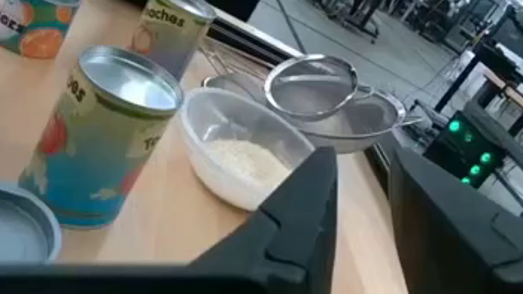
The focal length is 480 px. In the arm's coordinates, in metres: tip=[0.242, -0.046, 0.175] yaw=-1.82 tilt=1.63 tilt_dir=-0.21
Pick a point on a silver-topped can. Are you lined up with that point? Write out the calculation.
Silver-topped can: at (115, 135)
Spot straight below the gripper: below the picture
Gap right in the picture ≈ -0.079 m
Gap up in the picture ≈ 0.152 m
Picture right, in the arm's axes = (cos(yaw), sin(yaw)) = (cos(-1.82), sin(-1.82)) = (-0.247, -0.969)
Picture up, in the arm's axes = (-sin(yaw), cos(yaw)) = (0.969, -0.247)
Move = gap right · picture right + gap up · picture up = -0.079 · (-0.247, -0.969) + 0.152 · (0.969, -0.247) = (0.167, 0.039) m
Target = tip + move = (0.242, -0.046) + (0.167, 0.039) = (0.409, -0.007) m
Length of the move = √(0.167² + 0.039²) = 0.171 m
Lined up (within 0.02 m)? 0.171 ≥ 0.02, so no
